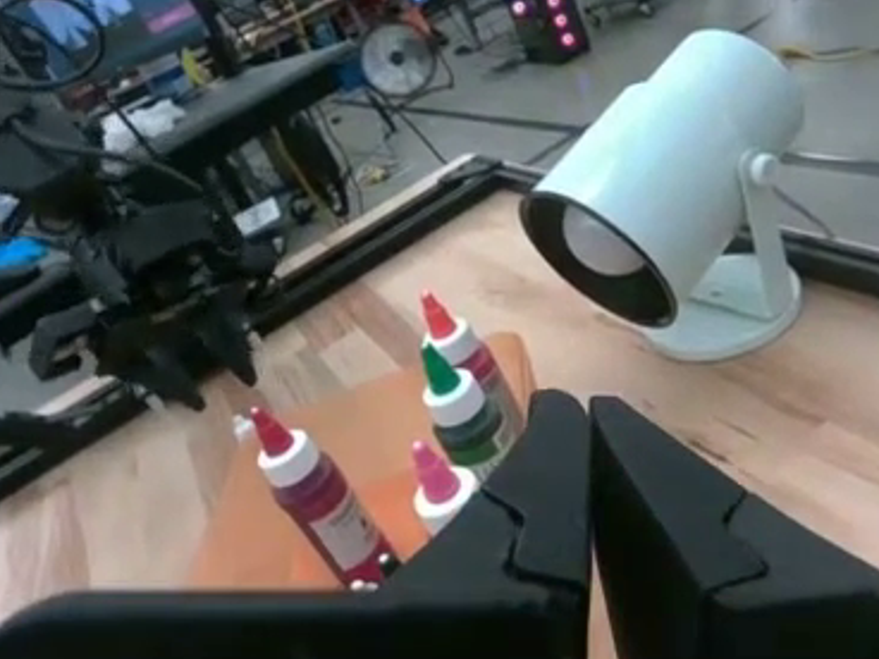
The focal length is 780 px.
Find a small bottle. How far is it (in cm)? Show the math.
Pixel: (309, 485)
Edges: (291, 515), (341, 475)
Apparent size = sqrt((341 - 291)^2 + (515 - 475)^2) = 64 px
Physical size: about 3.1 cm
Distance = focal length * physical size / apparent size = 780 * 3.1 / 64 = 37.8 cm
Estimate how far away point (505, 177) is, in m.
0.859
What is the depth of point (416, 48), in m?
4.872
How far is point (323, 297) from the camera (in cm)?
80.9
